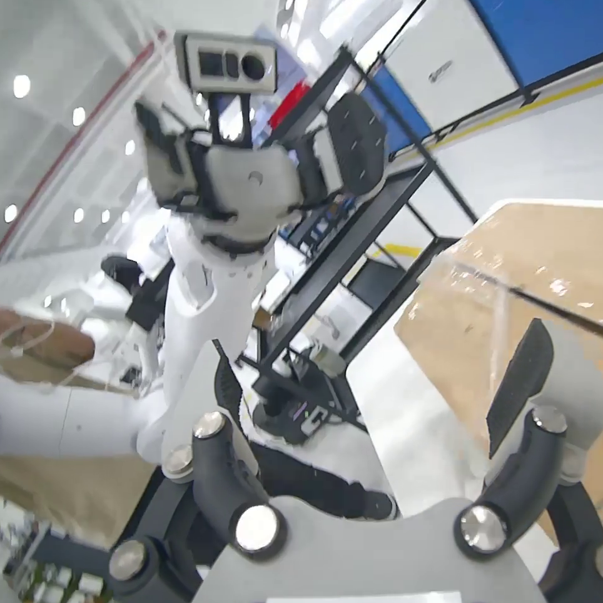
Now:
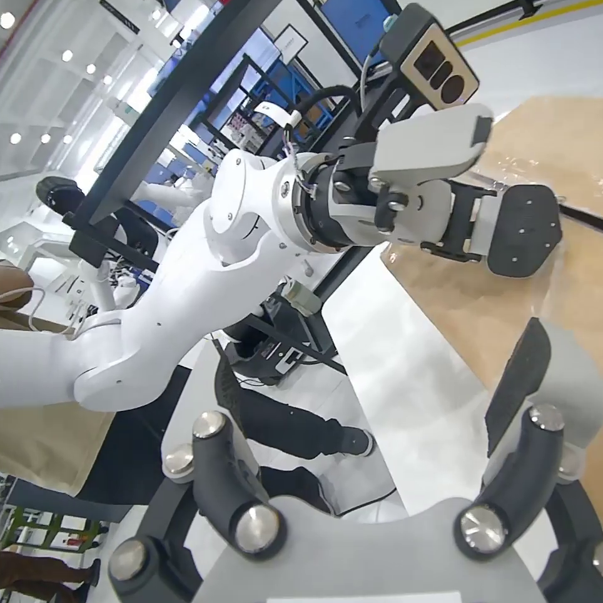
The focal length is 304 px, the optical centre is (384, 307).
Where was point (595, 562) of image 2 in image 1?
on the gripper
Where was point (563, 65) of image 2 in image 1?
[561, 143]
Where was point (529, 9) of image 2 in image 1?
[528, 97]
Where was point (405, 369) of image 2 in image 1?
[420, 427]
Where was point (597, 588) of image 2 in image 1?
on the gripper
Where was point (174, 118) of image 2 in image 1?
hidden
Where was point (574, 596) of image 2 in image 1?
on the gripper
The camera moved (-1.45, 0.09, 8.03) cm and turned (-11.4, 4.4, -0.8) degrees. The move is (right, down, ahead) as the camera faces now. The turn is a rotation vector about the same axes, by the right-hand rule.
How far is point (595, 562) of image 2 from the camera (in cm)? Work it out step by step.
Match in image 1: it moves with the camera, so can't triangulate
Estimated depth: about 6.3 cm
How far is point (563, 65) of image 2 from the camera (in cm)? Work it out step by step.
Match in image 1: (561, 143)
Lens distortion: too large to triangulate
Estimated depth: about 155.9 cm
